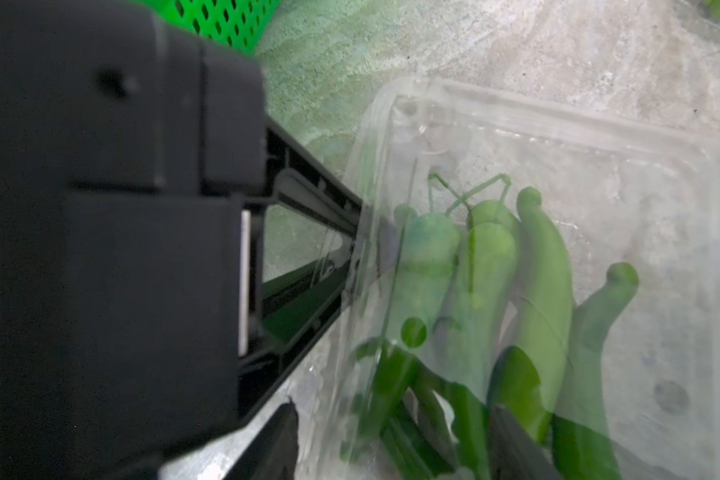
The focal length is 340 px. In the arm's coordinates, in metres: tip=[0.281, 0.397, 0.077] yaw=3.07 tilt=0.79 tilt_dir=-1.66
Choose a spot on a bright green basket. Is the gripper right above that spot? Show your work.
Bright green basket: at (220, 0)
Going straight down, the gripper lands at: (398, 395)
Error right in the image ≈ -0.079 m
Error up in the image ≈ 0.154 m
Image right, in the arm's axes = (cos(yaw), sin(yaw)) = (cos(3.07), sin(3.07)) = (-0.997, 0.072)
Image up, in the arm's axes = (-sin(yaw), cos(yaw)) = (-0.072, -0.997)
Move = error right × image right + error up × image up = -0.079 × (-0.997, 0.072) + 0.154 × (-0.072, -0.997) = (0.068, -0.159) m
Goal = tip + move = (0.281, 0.397) + (0.068, -0.159) = (0.349, 0.238) m
Distance to move = √(0.068² + (-0.159)²) = 0.173 m
Lined up (within 0.02 m)? 0.173 ≥ 0.02, so no
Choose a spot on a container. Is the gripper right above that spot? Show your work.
Container: at (638, 186)
Going straight down, the gripper lands at: (398, 395)
Error right in the image ≈ 0.133 m
Error up in the image ≈ 0.100 m
Image right, in the arm's axes = (cos(yaw), sin(yaw)) = (cos(3.07), sin(3.07)) = (-0.997, 0.072)
Image up, in the arm's axes = (-sin(yaw), cos(yaw)) = (-0.072, -0.997)
Move = error right × image right + error up × image up = 0.133 × (-0.997, 0.072) + 0.100 × (-0.072, -0.997) = (-0.140, -0.090) m
Goal = tip + move = (0.281, 0.397) + (-0.140, -0.090) = (0.141, 0.307) m
Distance to move = √((-0.140)² + (-0.090)²) = 0.166 m
Lined up (within 0.02 m)? 0.166 ≥ 0.02, so no
